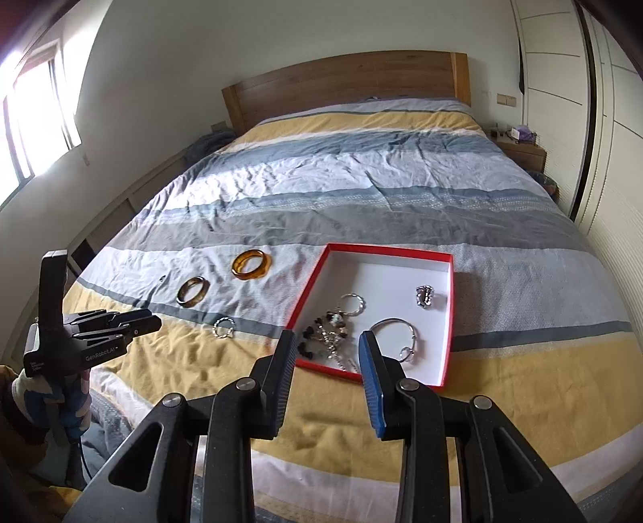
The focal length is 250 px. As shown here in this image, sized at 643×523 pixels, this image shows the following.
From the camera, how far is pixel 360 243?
1.502ft

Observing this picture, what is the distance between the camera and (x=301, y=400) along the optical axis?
0.27 metres

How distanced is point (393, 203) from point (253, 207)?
0.39 metres

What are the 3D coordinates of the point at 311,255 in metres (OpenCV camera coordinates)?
(-0.029, -0.034, 0.461)

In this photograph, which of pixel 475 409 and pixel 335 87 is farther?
pixel 335 87

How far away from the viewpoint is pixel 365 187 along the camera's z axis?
63.0 centimetres

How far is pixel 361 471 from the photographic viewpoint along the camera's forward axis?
0.20 m

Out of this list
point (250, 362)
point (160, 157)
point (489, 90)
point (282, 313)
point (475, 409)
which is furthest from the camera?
point (160, 157)

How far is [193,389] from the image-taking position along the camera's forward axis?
0.30m

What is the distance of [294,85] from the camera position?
1412 mm

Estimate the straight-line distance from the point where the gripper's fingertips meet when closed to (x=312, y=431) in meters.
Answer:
0.19

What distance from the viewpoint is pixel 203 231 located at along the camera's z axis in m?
0.63

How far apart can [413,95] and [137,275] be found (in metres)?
1.82

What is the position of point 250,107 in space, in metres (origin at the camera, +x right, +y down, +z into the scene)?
(-0.609, -1.326, 1.584)

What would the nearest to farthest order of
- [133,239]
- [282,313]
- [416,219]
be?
[282,313]
[416,219]
[133,239]

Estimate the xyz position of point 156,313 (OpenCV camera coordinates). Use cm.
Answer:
(-36.4, 8.3, 43.3)

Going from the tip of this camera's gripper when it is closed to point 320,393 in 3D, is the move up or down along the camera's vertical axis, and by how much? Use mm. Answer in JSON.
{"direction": "down", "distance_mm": 103}

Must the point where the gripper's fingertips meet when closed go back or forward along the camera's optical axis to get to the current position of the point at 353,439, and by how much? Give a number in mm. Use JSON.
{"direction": "forward", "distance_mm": 99}

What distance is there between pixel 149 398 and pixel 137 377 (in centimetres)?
5.8

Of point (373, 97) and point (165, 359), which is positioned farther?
point (373, 97)

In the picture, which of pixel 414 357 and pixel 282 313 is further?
pixel 282 313

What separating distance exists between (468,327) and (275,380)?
0.974ft

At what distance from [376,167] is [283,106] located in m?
1.32

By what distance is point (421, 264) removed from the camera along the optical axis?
374mm

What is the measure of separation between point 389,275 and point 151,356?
0.45 metres

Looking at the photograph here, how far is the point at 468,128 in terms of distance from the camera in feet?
3.25

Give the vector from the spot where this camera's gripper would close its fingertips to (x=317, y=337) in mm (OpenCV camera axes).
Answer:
(-14, 51, 205)
